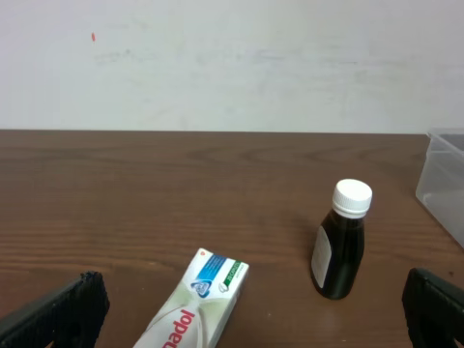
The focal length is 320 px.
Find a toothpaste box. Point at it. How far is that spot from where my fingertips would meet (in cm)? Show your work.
Where the fingertips would meet: pixel (245, 285), depth: about 9.5 cm
Toothpaste box: pixel (186, 325), depth: about 23.3 cm
Forward = object depth - fingertip depth = 23.3 - 9.5 = 13.8 cm
Right of the fingertips: about -4.6 cm
Down from the fingertips: about 7.9 cm
Straight-line distance = sqrt(forward^2 + right^2 + down^2) = sqrt(13.8^2 + (-4.6)^2 + 7.9^2) = 16.6 cm
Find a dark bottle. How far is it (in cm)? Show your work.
Pixel: (338, 246)
Opposite edges: (317, 233), (363, 243)
Size in pixels = sqrt((363 - 317)^2 + (243 - 233)^2) = 47 px
Actual size: about 4.0 cm
Distance = focal length * actual size / size in pixels = 320 * 4.0 / 47 = 27.2 cm
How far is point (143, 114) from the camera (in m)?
0.598
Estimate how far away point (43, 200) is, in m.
0.411
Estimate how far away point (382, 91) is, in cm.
60.0
